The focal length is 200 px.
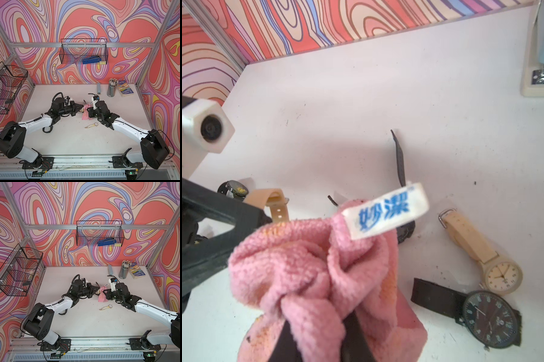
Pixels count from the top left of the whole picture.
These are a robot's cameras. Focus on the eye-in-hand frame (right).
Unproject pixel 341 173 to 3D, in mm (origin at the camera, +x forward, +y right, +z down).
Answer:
(319, -36, -11)

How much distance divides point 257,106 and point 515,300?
0.56m

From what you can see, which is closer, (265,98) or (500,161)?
(500,161)

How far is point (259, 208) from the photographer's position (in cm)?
10.1

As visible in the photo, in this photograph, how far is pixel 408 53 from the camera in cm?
38.7

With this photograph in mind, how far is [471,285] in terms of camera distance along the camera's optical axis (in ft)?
0.73

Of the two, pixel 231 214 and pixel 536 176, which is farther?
pixel 536 176

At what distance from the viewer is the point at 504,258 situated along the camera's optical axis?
20.3cm

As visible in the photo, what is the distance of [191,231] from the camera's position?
11.5cm

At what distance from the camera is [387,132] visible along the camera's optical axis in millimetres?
328

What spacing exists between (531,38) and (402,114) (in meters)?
0.17

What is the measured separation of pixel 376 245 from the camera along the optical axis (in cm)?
8.7

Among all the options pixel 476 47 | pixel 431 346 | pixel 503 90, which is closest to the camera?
pixel 431 346

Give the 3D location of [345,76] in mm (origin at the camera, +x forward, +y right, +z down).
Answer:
(416, -38, -199)

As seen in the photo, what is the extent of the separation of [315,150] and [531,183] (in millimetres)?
284

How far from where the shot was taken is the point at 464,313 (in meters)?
0.20

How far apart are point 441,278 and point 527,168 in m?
0.14
